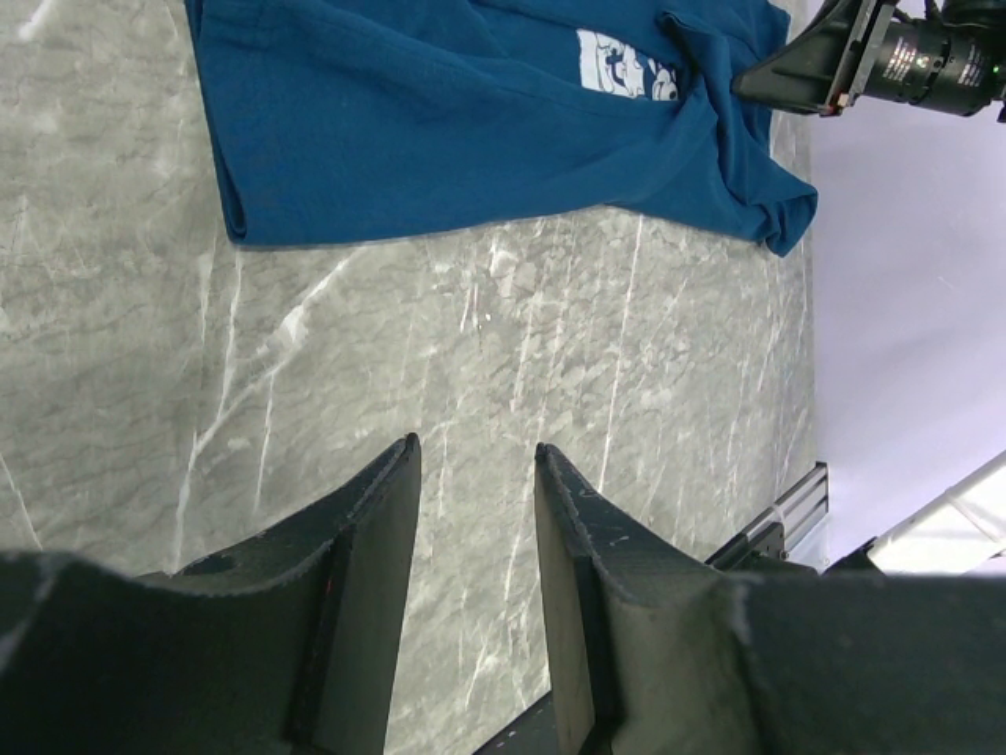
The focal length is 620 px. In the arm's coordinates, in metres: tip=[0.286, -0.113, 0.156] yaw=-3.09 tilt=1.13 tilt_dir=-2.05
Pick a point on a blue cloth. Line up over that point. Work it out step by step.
Blue cloth: at (368, 118)
Where the gripper would land: (227, 425)
Error right in the picture ≈ 0.057 m
Error up in the picture ≈ 0.140 m
Picture right, in the arm's axes = (cos(yaw), sin(yaw)) = (cos(-3.09), sin(-3.09)) = (-0.999, -0.052)
Picture up, in the arm's axes = (-sin(yaw), cos(yaw)) = (0.052, -0.999)
Move = error right × picture right + error up × picture up = 0.057 × (-0.999, -0.052) + 0.140 × (0.052, -0.999) = (-0.050, -0.143) m
Goal = tip + move = (0.286, -0.113) + (-0.050, -0.143) = (0.236, -0.256) m
Length of the move = √((-0.050)² + (-0.143)²) = 0.151 m
Lined up before the move (within 0.02 m)? 0.151 ≥ 0.02, so no
